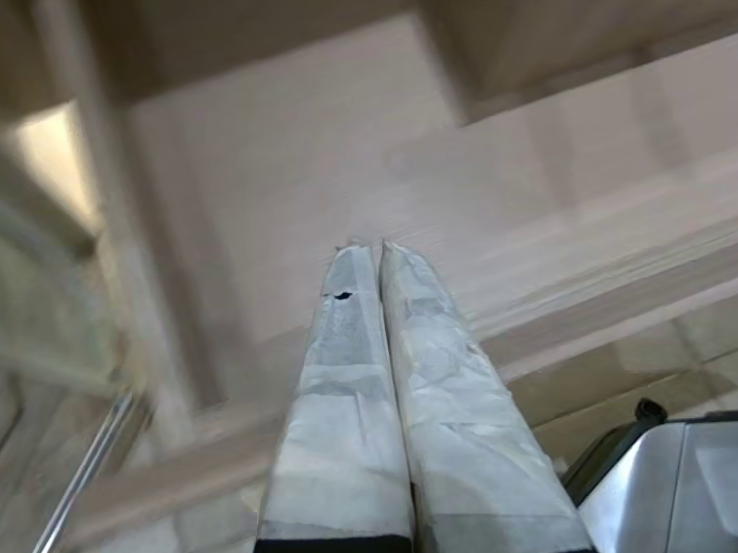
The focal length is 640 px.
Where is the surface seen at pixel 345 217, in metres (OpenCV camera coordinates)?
(-0.019, -0.043, 0.468)

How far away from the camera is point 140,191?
0.383 metres

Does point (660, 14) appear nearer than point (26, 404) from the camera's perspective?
Yes

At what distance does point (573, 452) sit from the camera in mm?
676

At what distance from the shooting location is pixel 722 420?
459 millimetres

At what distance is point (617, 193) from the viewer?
1.604ft

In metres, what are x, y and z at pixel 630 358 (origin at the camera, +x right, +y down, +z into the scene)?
(0.289, 0.092, 0.718)

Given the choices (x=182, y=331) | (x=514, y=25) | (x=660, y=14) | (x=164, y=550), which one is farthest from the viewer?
(x=164, y=550)

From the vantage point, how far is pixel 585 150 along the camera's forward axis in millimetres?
496

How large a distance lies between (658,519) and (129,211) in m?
0.395

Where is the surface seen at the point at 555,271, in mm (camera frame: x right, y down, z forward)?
(134, -3, 469)

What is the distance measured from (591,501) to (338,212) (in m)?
0.270

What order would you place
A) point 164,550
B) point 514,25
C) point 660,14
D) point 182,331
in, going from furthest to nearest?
point 164,550 → point 660,14 → point 514,25 → point 182,331

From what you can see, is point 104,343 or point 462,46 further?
point 104,343

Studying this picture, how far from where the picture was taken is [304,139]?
48.1cm

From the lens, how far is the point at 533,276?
0.467 metres

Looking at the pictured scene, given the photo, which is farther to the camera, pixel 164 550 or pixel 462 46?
pixel 164 550

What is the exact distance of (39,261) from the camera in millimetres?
567

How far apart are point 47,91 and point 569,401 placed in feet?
1.963

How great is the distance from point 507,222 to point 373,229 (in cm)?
10.0

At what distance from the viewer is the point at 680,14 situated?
486mm

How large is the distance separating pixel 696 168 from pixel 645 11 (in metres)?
0.124

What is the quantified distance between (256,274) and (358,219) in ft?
0.281
